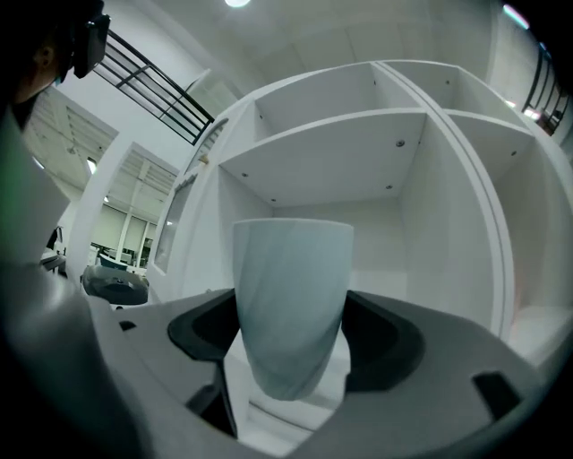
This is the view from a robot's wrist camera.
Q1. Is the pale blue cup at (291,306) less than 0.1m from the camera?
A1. yes

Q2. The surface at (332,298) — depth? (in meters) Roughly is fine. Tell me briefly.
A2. From the lens, the surface at (332,298) is about 0.06m away.

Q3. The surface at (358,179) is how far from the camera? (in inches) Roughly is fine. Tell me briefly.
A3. The surface at (358,179) appears at a camera distance of 10in.

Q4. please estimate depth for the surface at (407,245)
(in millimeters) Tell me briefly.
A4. The range from the camera to the surface at (407,245) is 236mm.

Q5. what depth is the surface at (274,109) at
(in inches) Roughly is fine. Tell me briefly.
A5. Seen from the camera, the surface at (274,109) lies at a depth of 15in.

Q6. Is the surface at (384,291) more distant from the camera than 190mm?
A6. yes

